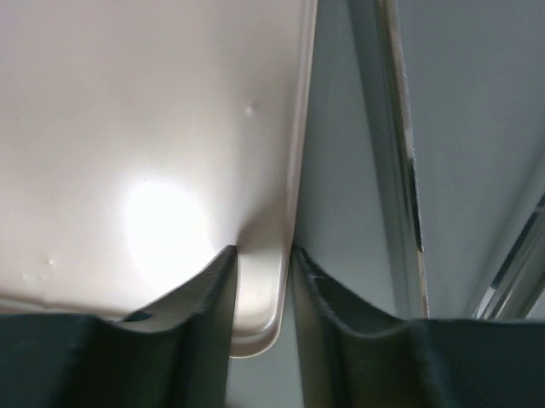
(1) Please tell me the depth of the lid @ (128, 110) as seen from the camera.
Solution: Seen from the camera, the lid @ (128, 110) lies at a depth of 137 mm.
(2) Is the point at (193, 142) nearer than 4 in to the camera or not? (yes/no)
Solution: no
